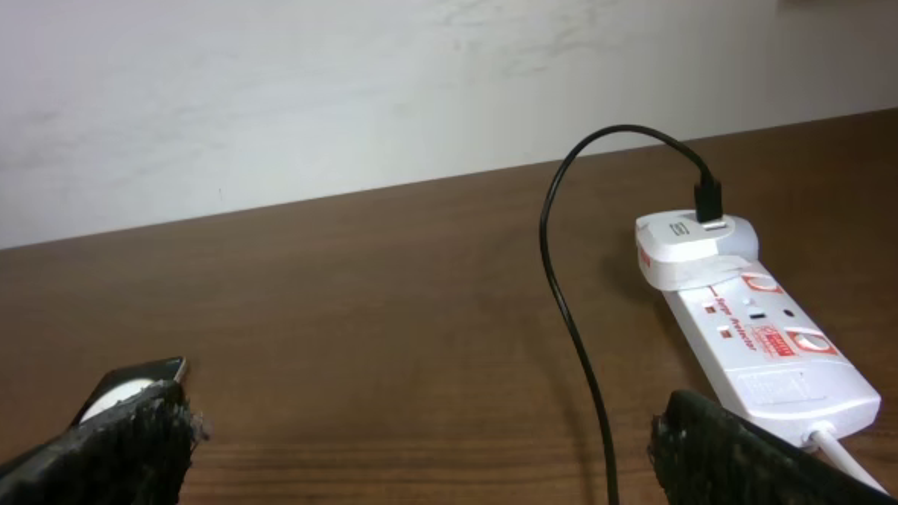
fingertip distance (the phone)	40.5cm
